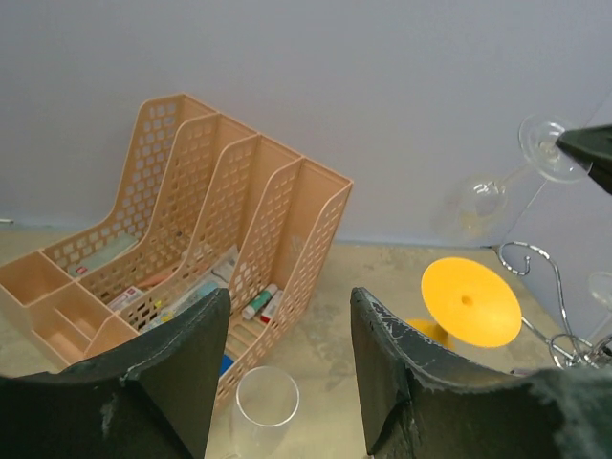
Quick one: depth of the spot at (508, 58)? Round it. -> Somewhere near 68cm.
Figure out whether the spot at (85, 220) or the spot at (251, 280) is nearer the camera. -> Looks like the spot at (251, 280).
Which one's nearer, the spot at (453, 281) or the spot at (170, 354)? -> The spot at (170, 354) sits closer.
Is it the case that the spot at (512, 315) lies farther from the camera than the spot at (152, 338)? True or false? -> True.
